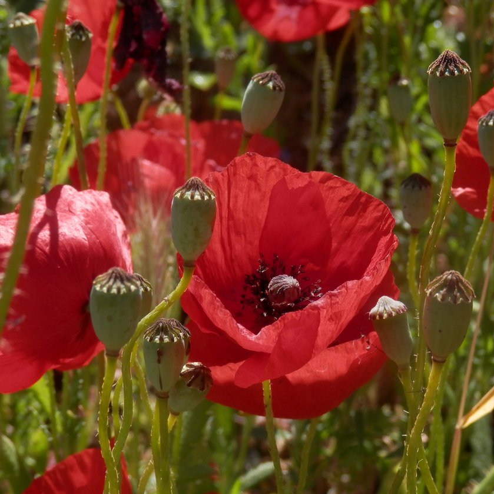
**Question:** Estimate the camera's range to the curved flower stem located at (430, 252).
**Answer:** 10.3 inches

**Question:** Please identify which of the dried seed capsule located at (449, 94) and the red poppy flower located at (314, 300) is nearest the camera.
**Answer:** The dried seed capsule

**Question:** Find the depth of point (435, 328).
**Answer:** 9.1 inches

